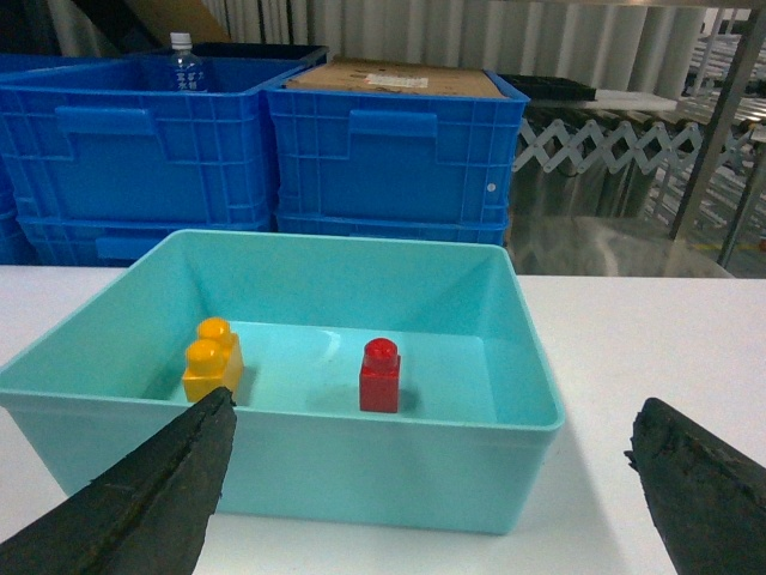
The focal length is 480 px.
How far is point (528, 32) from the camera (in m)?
1.796
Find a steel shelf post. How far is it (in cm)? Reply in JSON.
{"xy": [715, 131], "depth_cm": 98.2}
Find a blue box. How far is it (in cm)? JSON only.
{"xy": [359, 460], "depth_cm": 26.0}
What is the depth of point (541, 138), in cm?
124.4
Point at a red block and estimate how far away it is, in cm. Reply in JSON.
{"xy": [378, 374], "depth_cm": 36.4}
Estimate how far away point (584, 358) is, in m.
0.460
